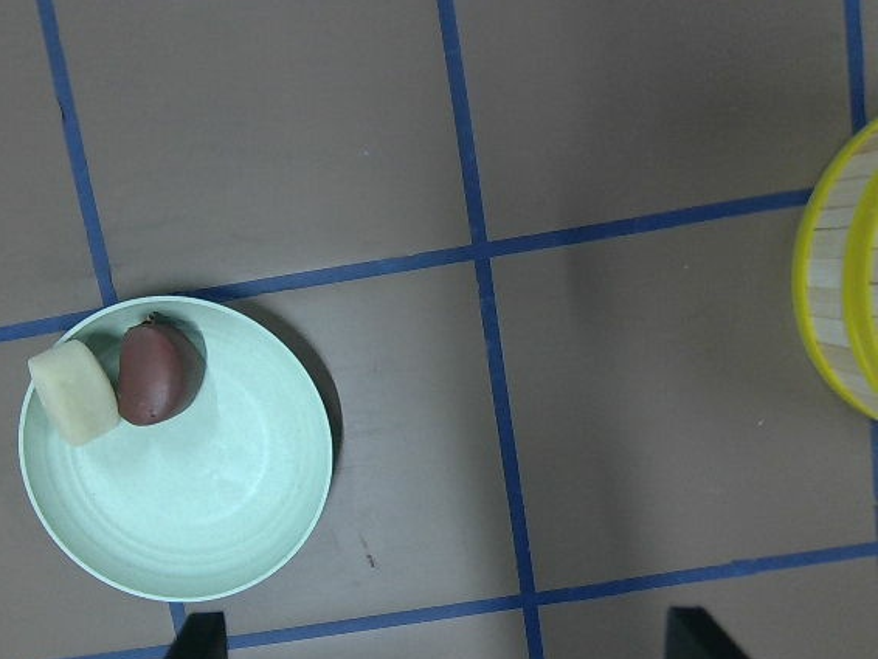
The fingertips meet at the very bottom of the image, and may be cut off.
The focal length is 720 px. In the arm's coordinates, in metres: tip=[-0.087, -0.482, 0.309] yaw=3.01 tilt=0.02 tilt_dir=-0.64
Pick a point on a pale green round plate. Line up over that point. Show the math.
Pale green round plate: pixel (186, 507)
Going straight down, the gripper lands at: (416, 406)
Error right in the picture: about -0.158 m
Error up in the picture: about -0.067 m
Picture right, in the arm's axes = (cos(yaw), sin(yaw)) = (cos(3.01), sin(3.01)) = (-0.991, 0.131)
Picture up, in the arm's axes = (-sin(yaw), cos(yaw)) = (-0.131, -0.991)
Move = error right * picture right + error up * picture up = -0.158 * (-0.991, 0.131) + (-0.067) * (-0.131, -0.991) = (0.165, 0.046) m
New position = tip + move = (-0.087, -0.482) + (0.165, 0.046) = (0.078, -0.436) m
Distance to move = sqrt(0.165^2 + 0.046^2) = 0.171 m
Lined up to begin with (within 0.02 m)? 0.171 >= 0.02, so no
